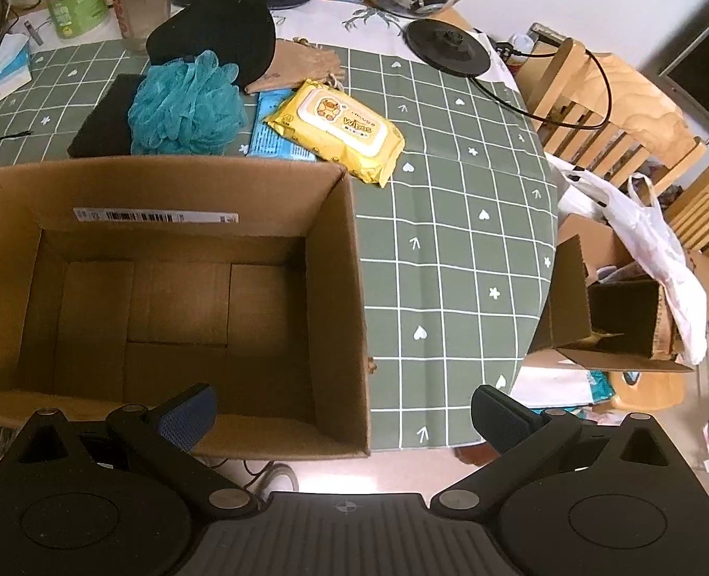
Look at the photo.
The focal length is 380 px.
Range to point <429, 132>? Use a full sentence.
From where the picture was taken, point <429, 132> is about 479 mm away.
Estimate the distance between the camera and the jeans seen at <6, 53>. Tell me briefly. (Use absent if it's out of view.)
absent
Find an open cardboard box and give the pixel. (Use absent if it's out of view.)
<335, 265>
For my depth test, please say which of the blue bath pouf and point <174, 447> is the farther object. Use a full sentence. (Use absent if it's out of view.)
In this photo, of the blue bath pouf and point <174, 447>, the more distant one is the blue bath pouf.
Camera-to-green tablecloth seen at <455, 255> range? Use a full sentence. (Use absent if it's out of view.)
From where the picture was taken, the green tablecloth seen at <455, 255> is about 427 mm away.
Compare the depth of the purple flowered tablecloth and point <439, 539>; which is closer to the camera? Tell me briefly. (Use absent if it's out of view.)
absent
